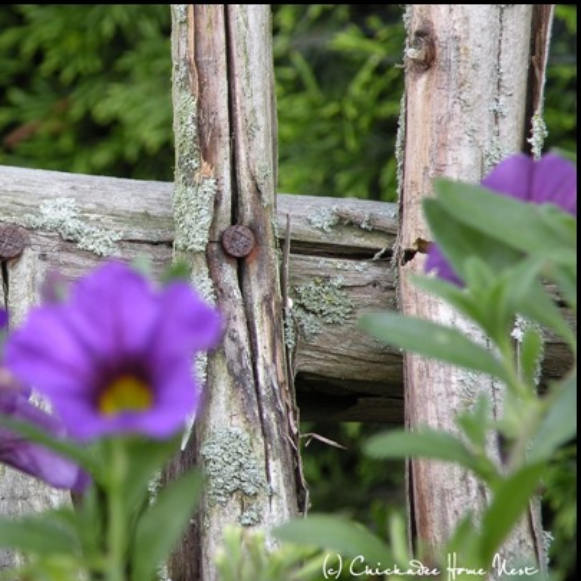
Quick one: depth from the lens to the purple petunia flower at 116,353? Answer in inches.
12.7 inches

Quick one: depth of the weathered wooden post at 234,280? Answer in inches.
20.9 inches

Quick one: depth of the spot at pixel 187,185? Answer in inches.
21.4 inches

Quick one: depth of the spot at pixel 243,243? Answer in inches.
21.0 inches

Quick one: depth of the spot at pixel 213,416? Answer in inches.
20.4 inches

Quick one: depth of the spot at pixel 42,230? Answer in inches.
21.9 inches

